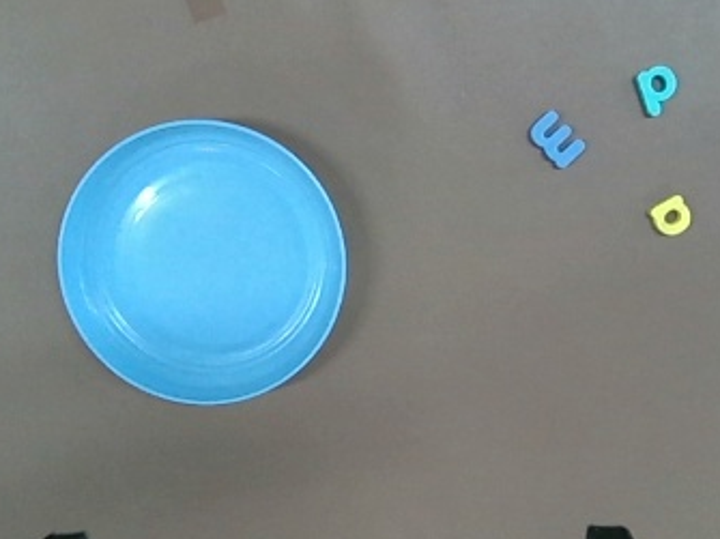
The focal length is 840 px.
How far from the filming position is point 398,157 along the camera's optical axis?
0.579 m

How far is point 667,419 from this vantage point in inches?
23.74

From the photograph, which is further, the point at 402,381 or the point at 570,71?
the point at 402,381

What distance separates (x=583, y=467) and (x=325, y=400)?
19.6 centimetres

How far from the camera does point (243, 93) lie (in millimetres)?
577

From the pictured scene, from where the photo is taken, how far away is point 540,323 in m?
0.595

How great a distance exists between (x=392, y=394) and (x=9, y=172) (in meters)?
0.315

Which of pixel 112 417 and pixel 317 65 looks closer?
pixel 317 65

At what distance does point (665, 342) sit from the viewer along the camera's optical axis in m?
0.593

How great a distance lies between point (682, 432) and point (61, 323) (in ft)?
1.507

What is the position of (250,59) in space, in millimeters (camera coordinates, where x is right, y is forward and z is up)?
(-75, 572, 146)

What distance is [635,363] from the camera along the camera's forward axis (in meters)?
0.597

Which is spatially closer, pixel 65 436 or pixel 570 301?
pixel 570 301

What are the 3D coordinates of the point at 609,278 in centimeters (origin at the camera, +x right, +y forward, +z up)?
(17.8, 58.6, -0.6)

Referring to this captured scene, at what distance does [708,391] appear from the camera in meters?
0.598

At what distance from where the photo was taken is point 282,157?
1.849 feet

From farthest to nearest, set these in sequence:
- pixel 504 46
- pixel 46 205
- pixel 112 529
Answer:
1. pixel 112 529
2. pixel 46 205
3. pixel 504 46

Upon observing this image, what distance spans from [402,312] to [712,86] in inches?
10.50

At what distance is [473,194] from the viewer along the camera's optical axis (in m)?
0.581

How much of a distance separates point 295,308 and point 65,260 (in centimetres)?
16.0

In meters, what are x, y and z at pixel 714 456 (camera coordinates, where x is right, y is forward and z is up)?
(0.261, 0.606, -0.137)

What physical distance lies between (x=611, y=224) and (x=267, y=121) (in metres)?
0.252

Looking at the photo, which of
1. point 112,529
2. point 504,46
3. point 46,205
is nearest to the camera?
point 504,46
